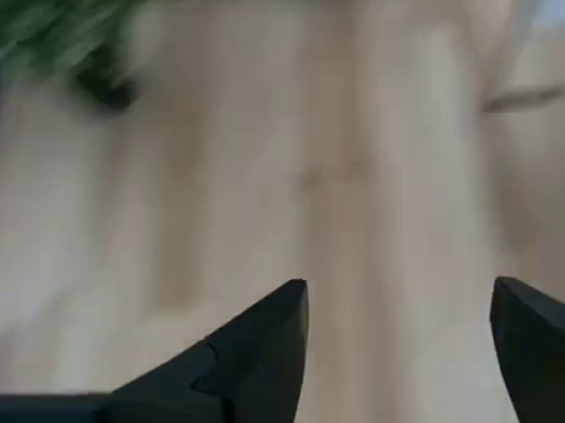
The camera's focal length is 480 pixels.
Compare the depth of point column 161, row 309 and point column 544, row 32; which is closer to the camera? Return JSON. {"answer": "point column 161, row 309"}
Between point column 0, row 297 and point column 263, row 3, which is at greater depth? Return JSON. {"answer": "point column 263, row 3"}
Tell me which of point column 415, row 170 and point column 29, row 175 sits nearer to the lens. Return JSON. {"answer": "point column 415, row 170"}
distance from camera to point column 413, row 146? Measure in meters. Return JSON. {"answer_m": 0.465}
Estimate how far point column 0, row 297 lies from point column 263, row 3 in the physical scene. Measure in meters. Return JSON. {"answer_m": 0.411}
